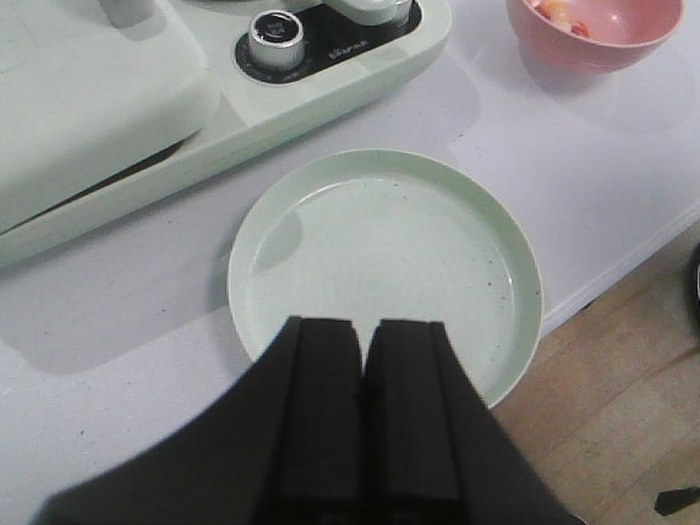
depth check: the point at (647, 255) vs the point at (192, 351), which is farther
A) the point at (647, 255)
B) the point at (192, 351)
Answer:
A
Judge whether the point at (430, 293) lies more than 30 cm away from the camera.
A) Yes
B) No
Answer:
A
Between the point at (280, 241) and the point at (453, 56), which is at greater depth?
A) the point at (280, 241)
B) the point at (453, 56)
Answer:
B
Compare the depth of the point at (313, 520) and the point at (273, 313); which is closer to the camera?
A) the point at (313, 520)
B) the point at (273, 313)
Answer:
A
